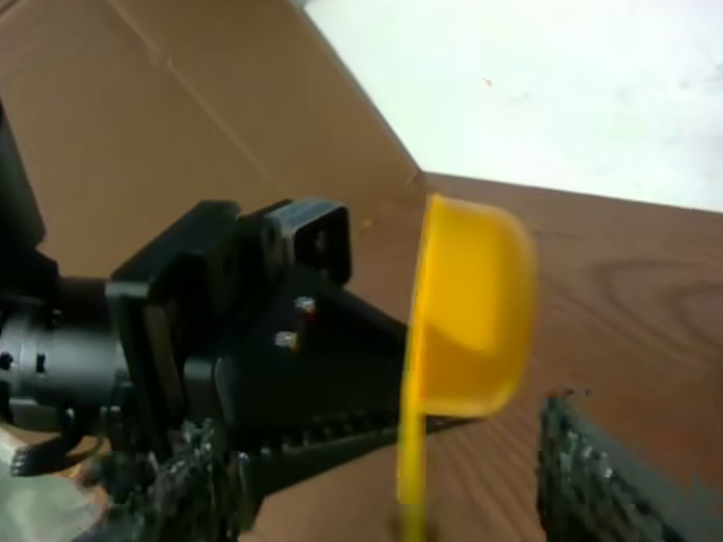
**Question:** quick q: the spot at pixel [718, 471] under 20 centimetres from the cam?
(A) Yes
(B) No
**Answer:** (B) No

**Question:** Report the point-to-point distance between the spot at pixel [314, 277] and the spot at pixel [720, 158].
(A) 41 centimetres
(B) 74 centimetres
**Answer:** (A) 41 centimetres

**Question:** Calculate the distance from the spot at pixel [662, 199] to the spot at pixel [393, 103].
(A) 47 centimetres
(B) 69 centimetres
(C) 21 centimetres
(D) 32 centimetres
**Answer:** (A) 47 centimetres

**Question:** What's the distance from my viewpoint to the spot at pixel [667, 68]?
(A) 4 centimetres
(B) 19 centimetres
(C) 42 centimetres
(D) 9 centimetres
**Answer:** (C) 42 centimetres

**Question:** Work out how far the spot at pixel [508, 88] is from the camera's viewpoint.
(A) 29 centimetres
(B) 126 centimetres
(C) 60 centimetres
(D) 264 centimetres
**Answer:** (C) 60 centimetres

